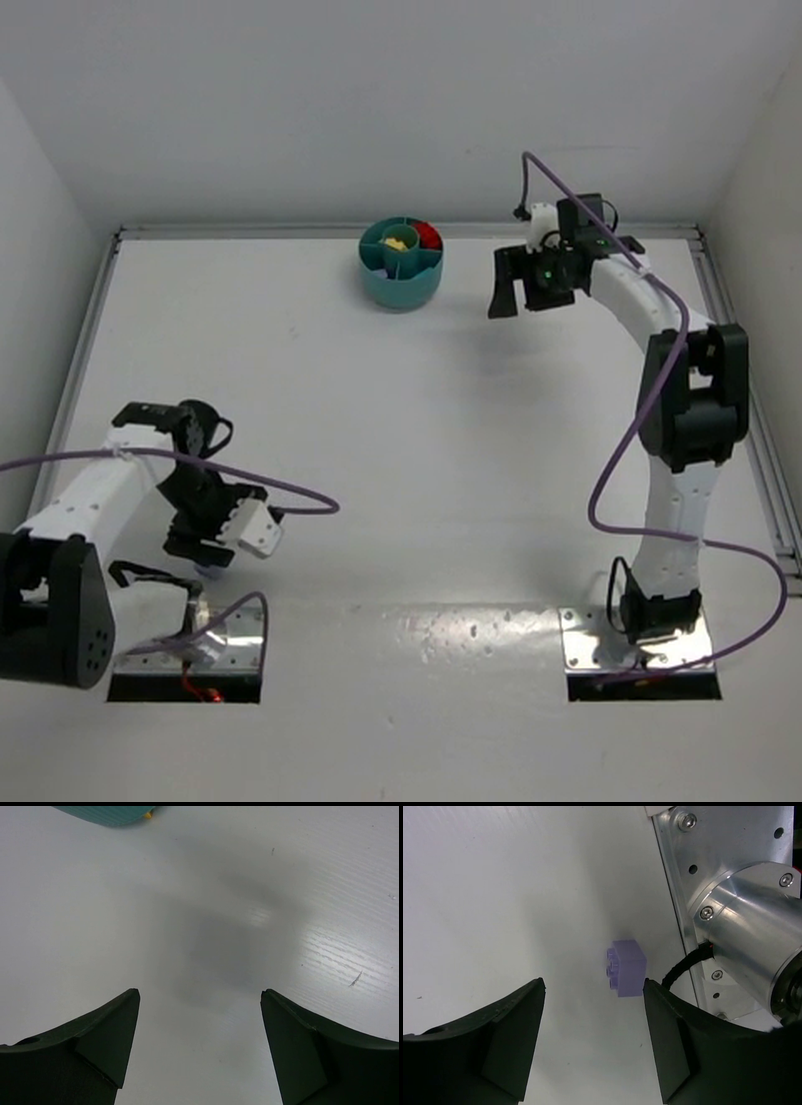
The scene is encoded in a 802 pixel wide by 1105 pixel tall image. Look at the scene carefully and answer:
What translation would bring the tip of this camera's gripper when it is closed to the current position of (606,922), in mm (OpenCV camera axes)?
(8, -43, 34)

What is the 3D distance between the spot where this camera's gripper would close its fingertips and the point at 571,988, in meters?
0.063

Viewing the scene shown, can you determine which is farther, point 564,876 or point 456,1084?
point 564,876

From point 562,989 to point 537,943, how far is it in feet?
0.152

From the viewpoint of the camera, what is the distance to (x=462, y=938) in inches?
6.80

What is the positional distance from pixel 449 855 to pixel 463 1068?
0.135 metres

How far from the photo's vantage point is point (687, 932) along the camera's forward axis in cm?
19.2

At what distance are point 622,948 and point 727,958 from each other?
0.241 ft

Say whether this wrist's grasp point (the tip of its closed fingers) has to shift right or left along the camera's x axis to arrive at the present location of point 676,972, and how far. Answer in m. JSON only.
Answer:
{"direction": "right", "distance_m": 0.062}

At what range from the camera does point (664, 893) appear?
17.9 cm

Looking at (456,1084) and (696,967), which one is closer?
(456,1084)

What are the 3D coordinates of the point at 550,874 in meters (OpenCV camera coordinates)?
(-0.036, -0.054, 0.161)

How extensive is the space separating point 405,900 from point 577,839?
11.7cm

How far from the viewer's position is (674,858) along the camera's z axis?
0.159 meters

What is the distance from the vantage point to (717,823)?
14.0 centimetres

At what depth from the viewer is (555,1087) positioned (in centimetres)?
26.8

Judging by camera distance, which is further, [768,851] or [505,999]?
[768,851]

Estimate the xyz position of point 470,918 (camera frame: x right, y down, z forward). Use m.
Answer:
(-0.093, -0.026, 0.167)

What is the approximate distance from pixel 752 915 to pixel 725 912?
1.8 centimetres

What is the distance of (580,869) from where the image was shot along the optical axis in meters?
0.163

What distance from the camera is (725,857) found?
15.1cm

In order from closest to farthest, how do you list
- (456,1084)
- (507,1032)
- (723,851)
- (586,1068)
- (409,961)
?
1. (456,1084)
2. (507,1032)
3. (723,851)
4. (409,961)
5. (586,1068)

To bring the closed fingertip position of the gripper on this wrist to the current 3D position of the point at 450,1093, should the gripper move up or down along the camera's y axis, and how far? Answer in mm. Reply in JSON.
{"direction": "down", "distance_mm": 18}

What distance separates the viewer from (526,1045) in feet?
0.383

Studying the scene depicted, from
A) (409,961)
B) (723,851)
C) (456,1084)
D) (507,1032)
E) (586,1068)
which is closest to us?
(456,1084)

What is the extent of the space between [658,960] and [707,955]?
4.0 cm

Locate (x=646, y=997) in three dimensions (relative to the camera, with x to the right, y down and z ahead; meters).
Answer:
(0.025, 0.025, 0.145)
